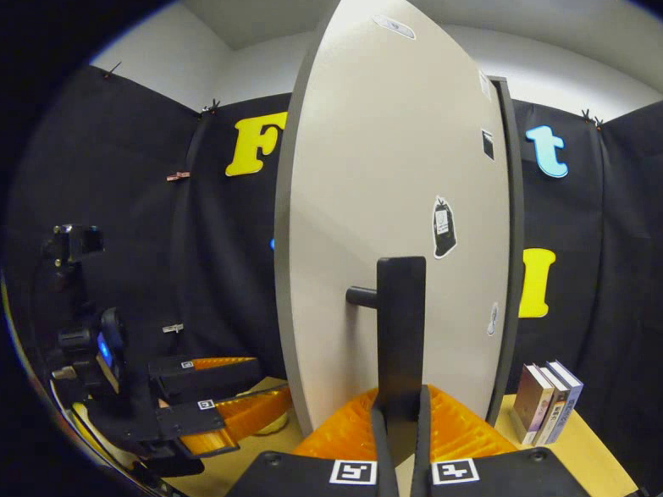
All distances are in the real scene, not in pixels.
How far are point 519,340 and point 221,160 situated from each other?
0.42 meters

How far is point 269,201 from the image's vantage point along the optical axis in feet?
0.94

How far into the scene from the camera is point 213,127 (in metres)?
0.31

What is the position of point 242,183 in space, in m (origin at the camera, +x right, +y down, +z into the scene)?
(-0.105, -0.083, 0.293)

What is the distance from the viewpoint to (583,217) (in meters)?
0.20

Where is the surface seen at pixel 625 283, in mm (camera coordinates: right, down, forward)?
(304, 37, 156)

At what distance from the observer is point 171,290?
32.5 cm

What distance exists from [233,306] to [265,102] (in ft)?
0.91

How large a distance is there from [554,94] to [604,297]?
0.30 metres

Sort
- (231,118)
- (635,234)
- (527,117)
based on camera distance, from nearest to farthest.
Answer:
(635,234), (527,117), (231,118)

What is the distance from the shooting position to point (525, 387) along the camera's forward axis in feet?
0.43

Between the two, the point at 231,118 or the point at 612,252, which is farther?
the point at 231,118

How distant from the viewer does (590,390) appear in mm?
164

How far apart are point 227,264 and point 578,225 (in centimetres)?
39.9

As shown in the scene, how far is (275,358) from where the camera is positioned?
0.29 m

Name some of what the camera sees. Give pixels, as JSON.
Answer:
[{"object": "tall dark bar handle", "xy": [401, 327]}]

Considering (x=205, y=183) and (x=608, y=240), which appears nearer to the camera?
(x=608, y=240)

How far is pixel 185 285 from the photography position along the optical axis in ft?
1.04
